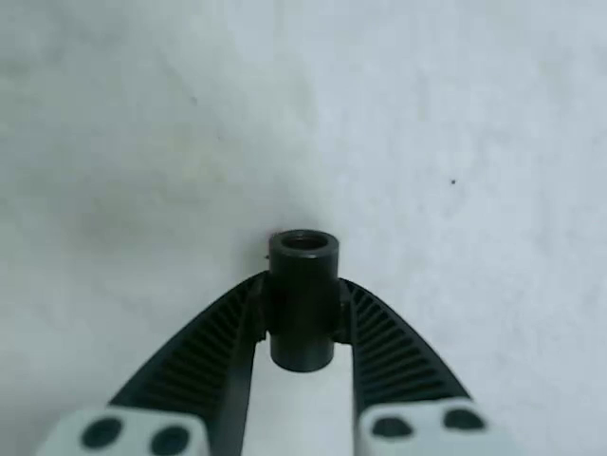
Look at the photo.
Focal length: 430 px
Prompt: distance from camera to the spot at pixel [386, 166], in cm?
Response: about 12.0 centimeters

Prompt: Judge whether the black sleeve at [302, 304] lies more than 9 centimeters away from the camera. Reply YES or NO.
Response: YES

Prompt: Is the distance from the camera to the spot at pixel [143, 395] smaller than the distance from the camera to the spot at pixel [422, 183]? Reply YES or NO.
Response: YES

